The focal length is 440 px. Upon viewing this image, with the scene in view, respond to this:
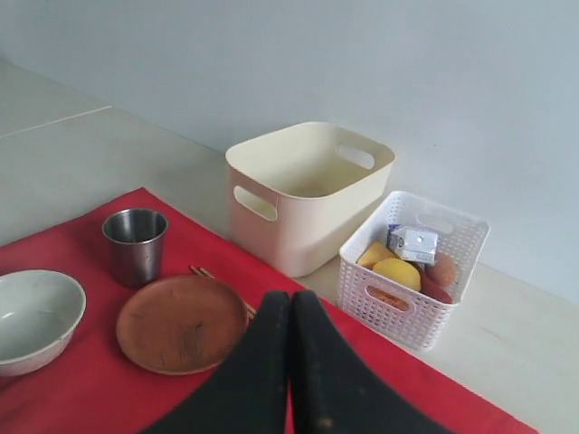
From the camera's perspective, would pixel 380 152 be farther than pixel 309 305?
Yes

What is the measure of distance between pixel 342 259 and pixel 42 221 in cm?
46.8

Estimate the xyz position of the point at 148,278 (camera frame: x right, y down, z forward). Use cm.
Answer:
(-18.1, 10.4, 58.4)

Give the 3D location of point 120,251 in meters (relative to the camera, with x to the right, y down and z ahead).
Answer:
(-0.203, 0.064, 0.547)

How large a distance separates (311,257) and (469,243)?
245 mm

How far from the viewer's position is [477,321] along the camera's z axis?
597 millimetres

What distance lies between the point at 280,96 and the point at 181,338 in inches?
18.41

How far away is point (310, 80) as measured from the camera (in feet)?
2.474

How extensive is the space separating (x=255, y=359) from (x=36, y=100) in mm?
1217

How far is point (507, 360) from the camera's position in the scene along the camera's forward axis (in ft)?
1.789

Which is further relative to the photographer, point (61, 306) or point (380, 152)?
point (380, 152)

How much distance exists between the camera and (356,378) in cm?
7.6

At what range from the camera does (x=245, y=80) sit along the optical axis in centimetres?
83.8

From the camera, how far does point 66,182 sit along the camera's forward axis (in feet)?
2.606

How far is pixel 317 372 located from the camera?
78 mm

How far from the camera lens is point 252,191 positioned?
0.581 m

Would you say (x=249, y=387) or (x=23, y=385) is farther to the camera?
(x=23, y=385)

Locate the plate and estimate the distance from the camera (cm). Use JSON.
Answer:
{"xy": [182, 325], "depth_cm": 52.6}
